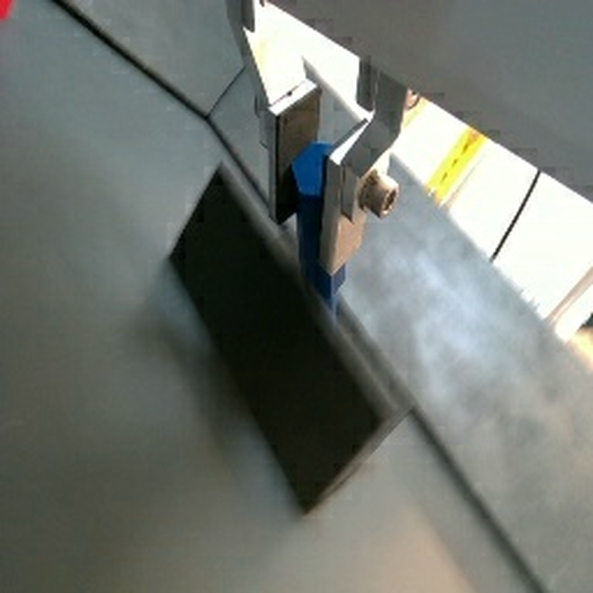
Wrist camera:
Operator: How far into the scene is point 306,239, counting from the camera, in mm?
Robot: approx. 147mm
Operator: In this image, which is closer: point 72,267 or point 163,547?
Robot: point 163,547
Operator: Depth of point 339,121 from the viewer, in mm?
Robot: approx. 522mm
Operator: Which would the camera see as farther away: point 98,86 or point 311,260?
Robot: point 98,86
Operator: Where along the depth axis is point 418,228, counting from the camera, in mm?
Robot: approx. 445mm
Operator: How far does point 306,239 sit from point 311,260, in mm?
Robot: approx. 8mm
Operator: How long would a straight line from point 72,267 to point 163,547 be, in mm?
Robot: approx. 85mm
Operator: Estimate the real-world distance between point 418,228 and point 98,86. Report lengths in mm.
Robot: approx. 353mm
